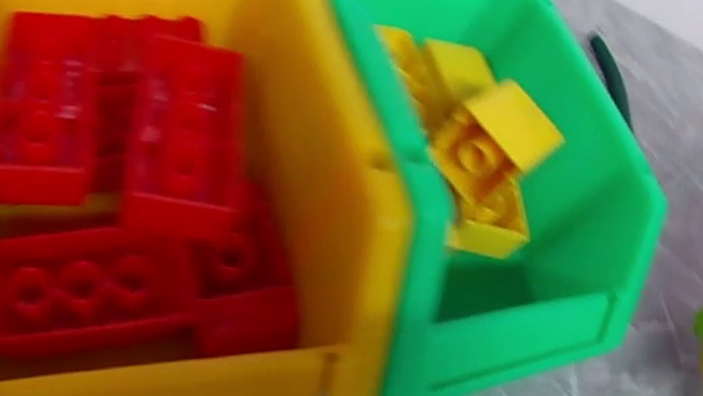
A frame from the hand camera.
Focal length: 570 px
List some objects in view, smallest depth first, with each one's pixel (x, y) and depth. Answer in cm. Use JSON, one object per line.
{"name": "red toy brick", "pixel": [184, 175], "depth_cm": 15.3}
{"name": "red toy brick", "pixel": [247, 304], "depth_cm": 16.7}
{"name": "red toy brick", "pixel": [122, 44], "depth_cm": 19.4}
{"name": "yellow toy brick", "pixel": [497, 136], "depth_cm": 19.5}
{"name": "yellow toy brick", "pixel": [496, 228], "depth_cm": 21.8}
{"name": "yellow toy brick", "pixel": [462, 72], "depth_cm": 24.4}
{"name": "yellow toy brick", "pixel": [413, 69], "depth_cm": 24.5}

